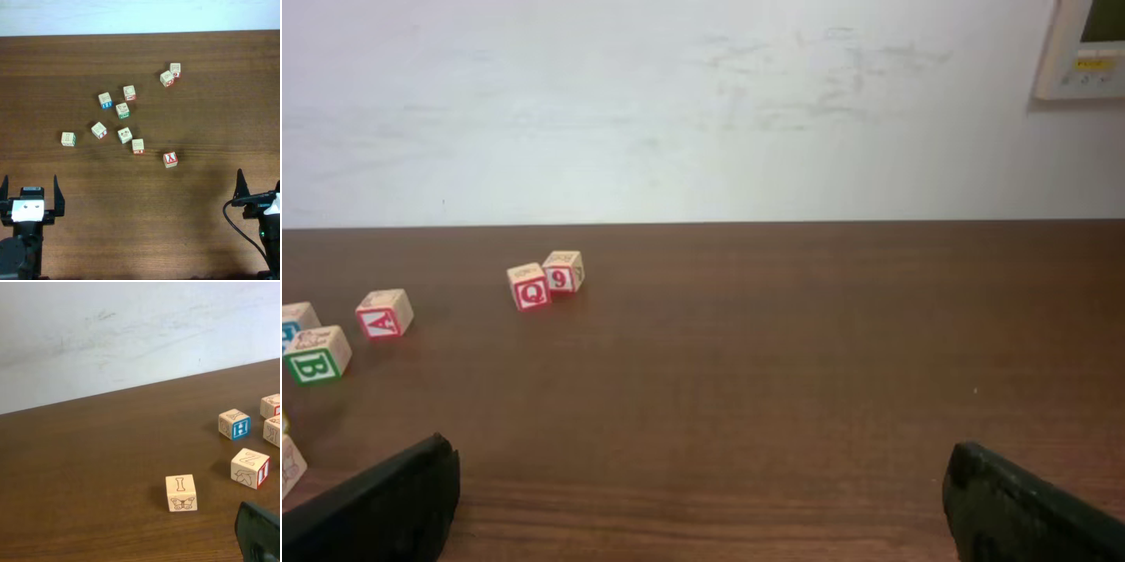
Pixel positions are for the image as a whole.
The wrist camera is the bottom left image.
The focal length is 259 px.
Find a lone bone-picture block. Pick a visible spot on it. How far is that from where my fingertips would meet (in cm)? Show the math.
Where the fingertips would meet: at (108, 517), depth: about 9.5 cm
Lone bone-picture block: at (181, 493), depth: about 27.3 cm
Forward = object depth - fingertip depth = 27.3 - 9.5 = 17.8 cm
Right of the fingertips: about 7.6 cm
Down from the fingertips: about 3.8 cm
Distance = sqrt(forward^2 + right^2 + down^2) = sqrt(17.8^2 + 7.6^2 + 3.8^2) = 19.7 cm
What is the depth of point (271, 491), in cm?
28.5
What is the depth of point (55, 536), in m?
0.301
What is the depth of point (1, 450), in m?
0.506
